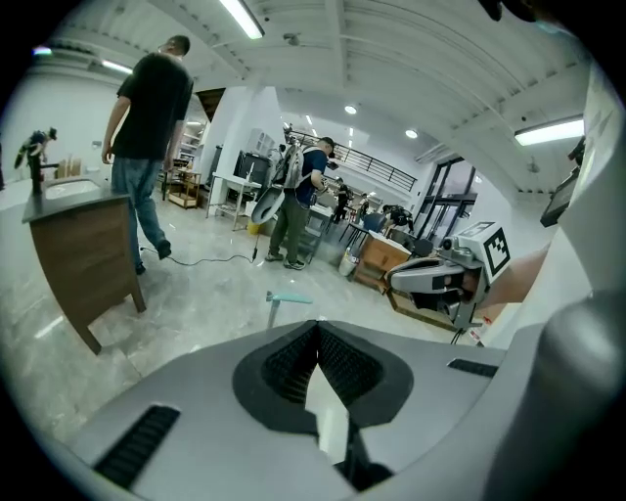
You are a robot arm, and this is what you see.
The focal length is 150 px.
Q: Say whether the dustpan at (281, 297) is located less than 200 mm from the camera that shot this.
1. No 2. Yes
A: 1.
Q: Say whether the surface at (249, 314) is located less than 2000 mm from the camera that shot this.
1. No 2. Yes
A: 2.
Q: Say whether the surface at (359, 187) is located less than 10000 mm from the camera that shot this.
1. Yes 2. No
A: 1.
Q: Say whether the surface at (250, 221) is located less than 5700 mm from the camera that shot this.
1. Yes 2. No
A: 1.
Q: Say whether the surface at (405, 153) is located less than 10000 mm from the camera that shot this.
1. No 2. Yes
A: 2.
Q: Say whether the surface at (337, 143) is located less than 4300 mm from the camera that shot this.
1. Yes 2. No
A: 2.
